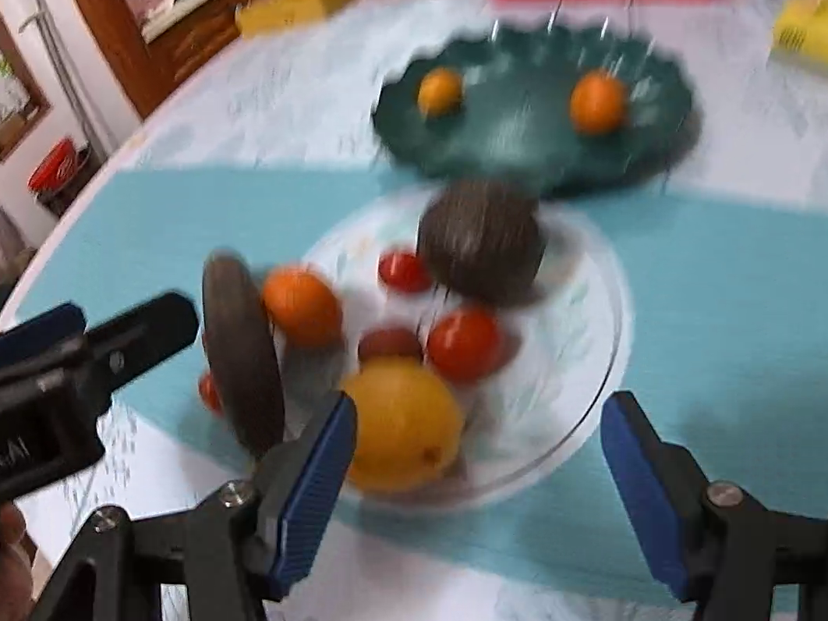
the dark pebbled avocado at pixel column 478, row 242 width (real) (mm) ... 60
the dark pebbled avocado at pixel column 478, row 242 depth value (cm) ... 21.0
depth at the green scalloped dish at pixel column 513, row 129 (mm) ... 329
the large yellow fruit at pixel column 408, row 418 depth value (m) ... 0.165
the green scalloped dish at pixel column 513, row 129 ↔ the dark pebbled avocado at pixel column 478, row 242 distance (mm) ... 151
